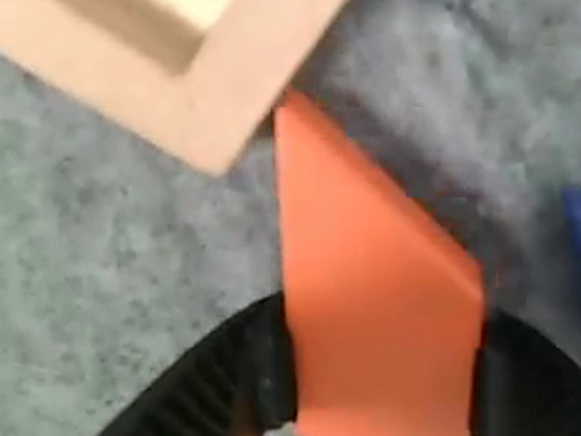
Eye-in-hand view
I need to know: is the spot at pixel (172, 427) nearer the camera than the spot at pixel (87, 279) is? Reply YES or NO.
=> YES
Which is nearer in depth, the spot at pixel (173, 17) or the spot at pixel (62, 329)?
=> the spot at pixel (173, 17)
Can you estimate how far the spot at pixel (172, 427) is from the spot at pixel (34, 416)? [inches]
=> 2.1 in
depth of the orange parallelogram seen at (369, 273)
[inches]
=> 4.2 in
